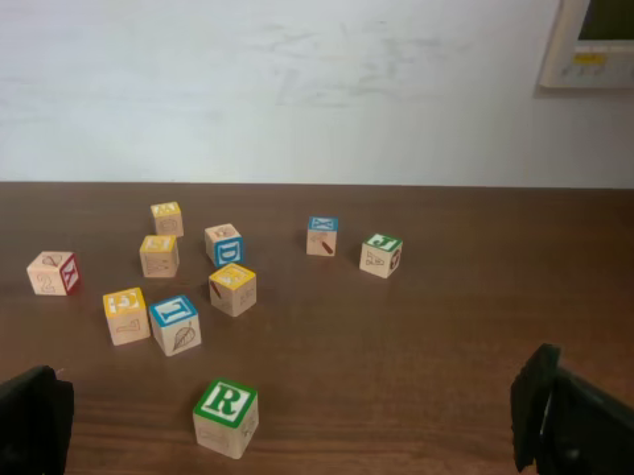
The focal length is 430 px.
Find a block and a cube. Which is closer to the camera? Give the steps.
Block: at (226, 414), depth ≈ 25.1 cm
Cube: at (231, 279), depth ≈ 36.9 cm
Comparison: 25.1 < 36.9
Answer: block
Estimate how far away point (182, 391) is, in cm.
30.4
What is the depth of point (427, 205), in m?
0.568
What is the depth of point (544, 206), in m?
0.565
